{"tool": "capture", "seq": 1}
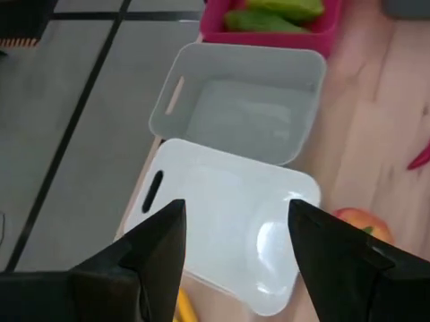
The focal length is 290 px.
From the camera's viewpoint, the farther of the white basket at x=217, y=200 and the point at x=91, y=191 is the point at x=91, y=191.
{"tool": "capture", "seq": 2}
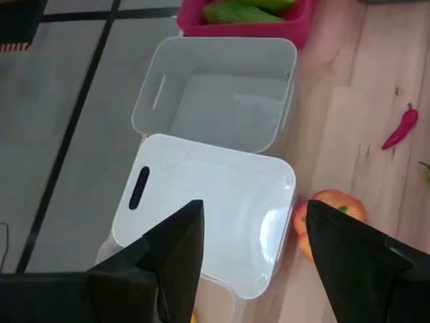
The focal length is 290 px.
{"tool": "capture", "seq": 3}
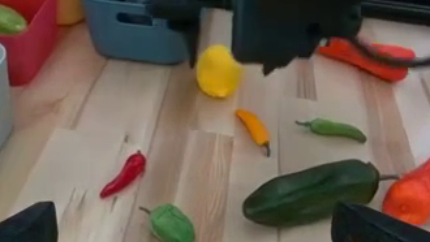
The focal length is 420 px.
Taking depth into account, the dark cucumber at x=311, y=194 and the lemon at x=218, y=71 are 164 mm apart.
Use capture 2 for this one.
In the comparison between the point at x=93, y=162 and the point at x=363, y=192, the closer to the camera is the point at x=363, y=192.
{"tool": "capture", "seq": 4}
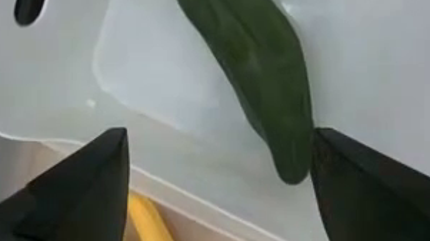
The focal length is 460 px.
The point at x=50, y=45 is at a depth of 205 mm.
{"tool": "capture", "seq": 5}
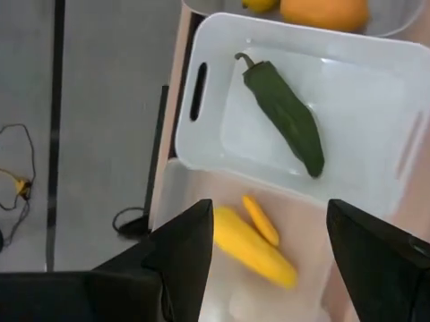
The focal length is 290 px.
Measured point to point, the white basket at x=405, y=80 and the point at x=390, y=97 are 20 mm apart.
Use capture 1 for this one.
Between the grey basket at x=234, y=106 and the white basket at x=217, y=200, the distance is 141 mm.
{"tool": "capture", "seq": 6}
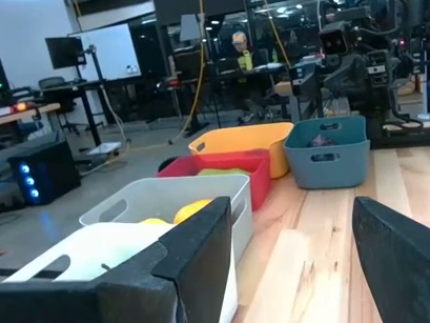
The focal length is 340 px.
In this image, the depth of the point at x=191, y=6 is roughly 3885 mm.
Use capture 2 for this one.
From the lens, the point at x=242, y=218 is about 369 mm away.
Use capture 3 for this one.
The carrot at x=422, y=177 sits 371 mm from the camera.
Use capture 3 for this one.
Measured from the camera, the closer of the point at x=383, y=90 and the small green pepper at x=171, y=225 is the small green pepper at x=171, y=225.
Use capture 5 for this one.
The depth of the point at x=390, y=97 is 260 mm.
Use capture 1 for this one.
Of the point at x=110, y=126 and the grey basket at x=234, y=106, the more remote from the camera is the point at x=110, y=126.
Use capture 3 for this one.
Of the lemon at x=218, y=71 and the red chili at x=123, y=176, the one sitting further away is the lemon.
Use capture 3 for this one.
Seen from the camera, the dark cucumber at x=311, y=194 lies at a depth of 349 mm.
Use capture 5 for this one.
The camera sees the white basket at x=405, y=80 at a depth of 244 mm.
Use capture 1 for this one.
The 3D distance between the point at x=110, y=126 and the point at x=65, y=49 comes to 874 mm.
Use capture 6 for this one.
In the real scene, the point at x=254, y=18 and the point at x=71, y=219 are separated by 2689 mm, point to point.
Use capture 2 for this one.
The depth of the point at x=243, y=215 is 369 mm.
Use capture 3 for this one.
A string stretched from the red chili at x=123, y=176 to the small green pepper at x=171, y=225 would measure 71 mm.
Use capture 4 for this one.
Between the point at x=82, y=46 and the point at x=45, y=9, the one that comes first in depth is the point at x=45, y=9.
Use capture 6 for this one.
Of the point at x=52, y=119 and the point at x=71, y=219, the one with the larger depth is the point at x=52, y=119.
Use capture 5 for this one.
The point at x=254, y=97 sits 319 mm from the camera.
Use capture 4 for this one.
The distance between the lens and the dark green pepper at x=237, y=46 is 192 mm.
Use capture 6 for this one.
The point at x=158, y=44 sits 4059 mm from the camera.
